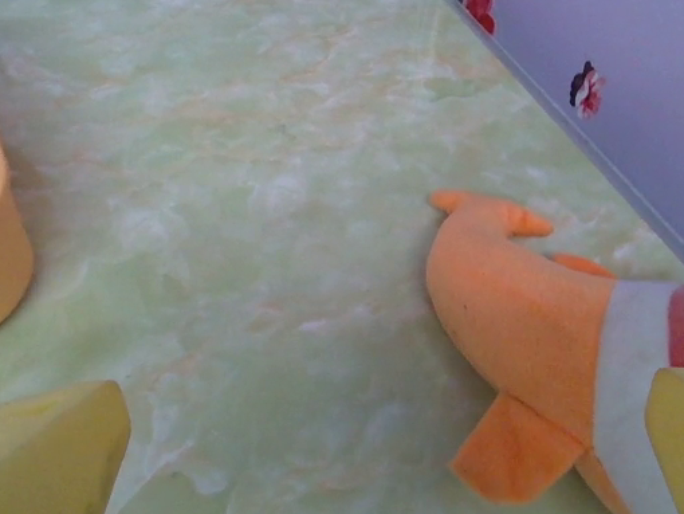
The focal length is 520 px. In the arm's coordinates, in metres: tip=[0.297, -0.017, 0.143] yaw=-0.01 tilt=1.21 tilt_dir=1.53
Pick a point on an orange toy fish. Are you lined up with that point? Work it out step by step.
Orange toy fish: pixel (547, 330)
Going straight down, the gripper lands: below the picture
Gap right in the picture ≈ 0.063 m
Gap up in the picture ≈ 0.056 m
Picture right, in the arm's axes = (cos(yaw), sin(yaw)) = (cos(-0.01), sin(-0.01)) = (1.000, -0.010)
Picture up, in the arm's axes = (-sin(yaw), cos(yaw)) = (0.010, 1.000)
Move = gap right · picture right + gap up · picture up = 0.063 · (1.000, -0.010) + 0.056 · (0.010, 1.000) = (0.064, 0.055) m
Goal = tip + move = (0.297, -0.017) + (0.064, 0.055) = (0.361, 0.038) m
Distance to move = √(0.064² + 0.055²) = 0.084 m
Lined up (within 0.02 m)? 0.084 ≥ 0.02, so no
